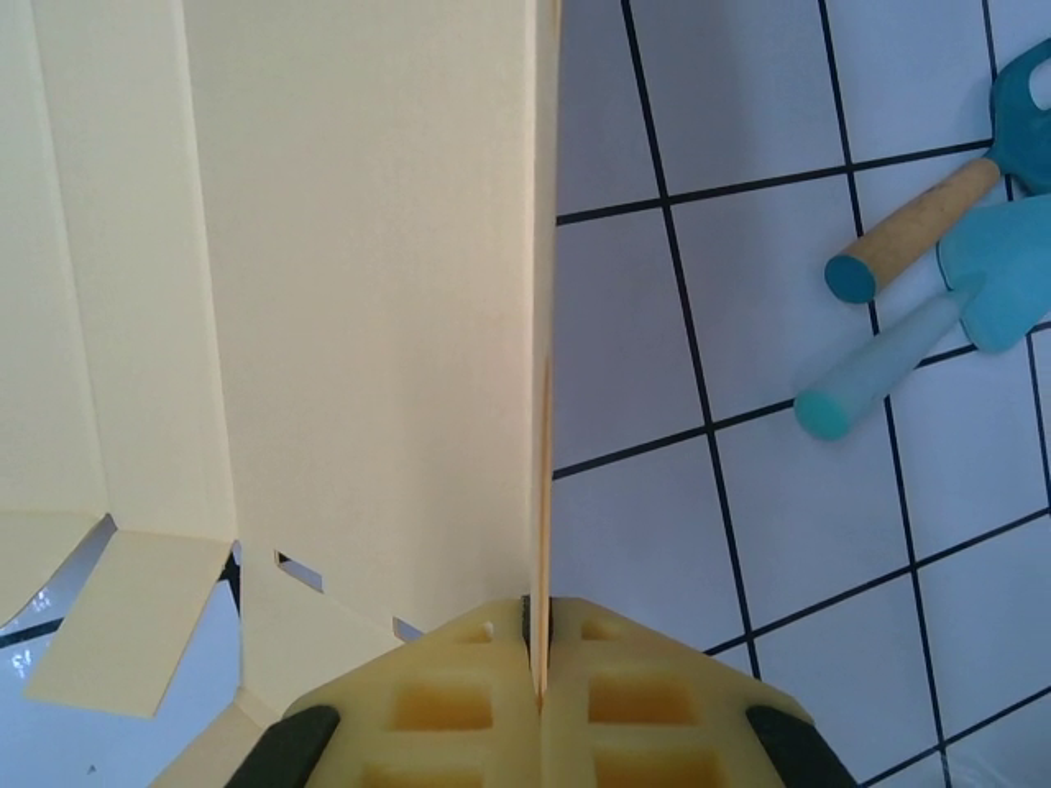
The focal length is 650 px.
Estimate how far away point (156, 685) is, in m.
0.16
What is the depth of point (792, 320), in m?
0.30
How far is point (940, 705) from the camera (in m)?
0.34
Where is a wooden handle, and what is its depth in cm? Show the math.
Location: (871, 263)
Edge pixels: (900, 209), (929, 247)
Apparent span = √((929 − 900)² + (247 − 209)²) = 48 px
True span ≈ 2.1 cm
Distance from the camera = focal length × true span ÷ apparent span = 650 × 2.1 ÷ 48 = 28.4 cm
